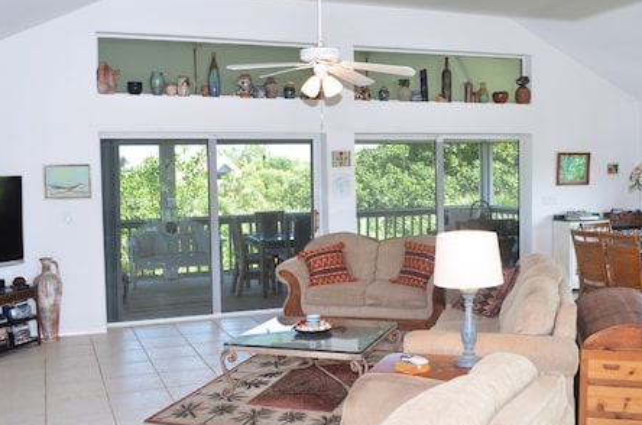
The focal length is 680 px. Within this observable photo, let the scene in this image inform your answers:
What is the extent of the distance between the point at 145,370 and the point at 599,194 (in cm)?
676

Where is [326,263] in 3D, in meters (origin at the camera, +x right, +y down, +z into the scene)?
(0.05, 0.51, 6.77)

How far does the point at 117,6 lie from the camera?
726cm

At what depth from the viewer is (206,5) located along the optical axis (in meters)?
7.58

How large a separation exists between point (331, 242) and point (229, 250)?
5.03 ft

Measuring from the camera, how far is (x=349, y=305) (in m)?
6.44

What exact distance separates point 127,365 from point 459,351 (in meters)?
3.37

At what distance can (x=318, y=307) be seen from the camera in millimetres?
6473

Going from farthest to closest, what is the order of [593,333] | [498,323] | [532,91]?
[532,91] > [498,323] > [593,333]

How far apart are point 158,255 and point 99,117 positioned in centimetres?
166

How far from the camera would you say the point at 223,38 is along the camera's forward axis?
7703 mm

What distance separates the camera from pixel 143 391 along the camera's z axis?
17.5 feet

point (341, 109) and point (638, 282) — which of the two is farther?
point (341, 109)

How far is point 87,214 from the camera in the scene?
7.26 m

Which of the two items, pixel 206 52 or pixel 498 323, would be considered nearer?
pixel 498 323

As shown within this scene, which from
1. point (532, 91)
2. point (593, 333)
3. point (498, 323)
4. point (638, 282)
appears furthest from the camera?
point (532, 91)

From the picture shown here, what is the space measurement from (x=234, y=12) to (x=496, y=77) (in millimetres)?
3638

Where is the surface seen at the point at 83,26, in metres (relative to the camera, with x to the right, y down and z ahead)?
(-2.49, -1.95, 7.17)

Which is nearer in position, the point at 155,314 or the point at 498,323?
the point at 498,323

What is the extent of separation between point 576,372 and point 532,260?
4.93 feet

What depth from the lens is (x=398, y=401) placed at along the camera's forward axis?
294 cm

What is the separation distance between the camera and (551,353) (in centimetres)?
372

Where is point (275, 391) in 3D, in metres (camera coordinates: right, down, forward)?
(-0.35, 1.37, 5.21)
